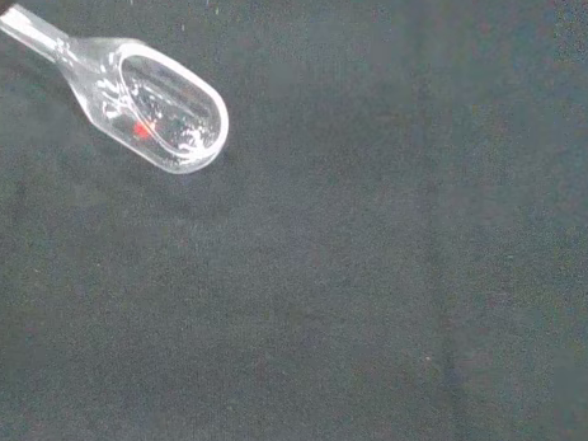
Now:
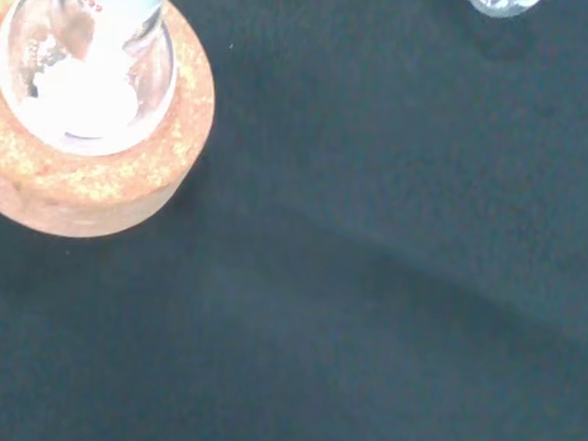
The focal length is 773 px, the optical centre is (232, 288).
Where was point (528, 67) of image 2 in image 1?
[242, 211]
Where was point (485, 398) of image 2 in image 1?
out of view
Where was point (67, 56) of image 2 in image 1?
out of view
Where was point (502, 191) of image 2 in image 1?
[236, 362]
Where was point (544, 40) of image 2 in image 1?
[255, 173]
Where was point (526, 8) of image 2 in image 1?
[216, 153]
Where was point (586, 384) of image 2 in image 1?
out of view
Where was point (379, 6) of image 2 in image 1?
[51, 215]
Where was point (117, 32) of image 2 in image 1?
out of view
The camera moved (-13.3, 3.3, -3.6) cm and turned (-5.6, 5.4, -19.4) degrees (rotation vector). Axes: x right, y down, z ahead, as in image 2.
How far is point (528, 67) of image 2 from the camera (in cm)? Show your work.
Same point in image 1: (242, 211)
Lens distortion: small
With the camera's turn undone = (242, 211) rotated by (5.6, -5.4, 19.4) degrees = (208, 130)
Shift in x = 208 - 528 = -320 px
Pixels from centre = 208 - 232 = -24 px
Depth = (focal length · move right - pixels from centre · move ahead) / shift = (773 · (-13.3) - (-24) · (-3.6)) / (-320) = (-10280.9 - 86.4) / (-320) = -10367.3 / (-320) = 32.4 cm
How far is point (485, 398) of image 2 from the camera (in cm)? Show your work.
Same point in image 1: out of view, so can't triangulate
Depth ≈ 27.5 cm
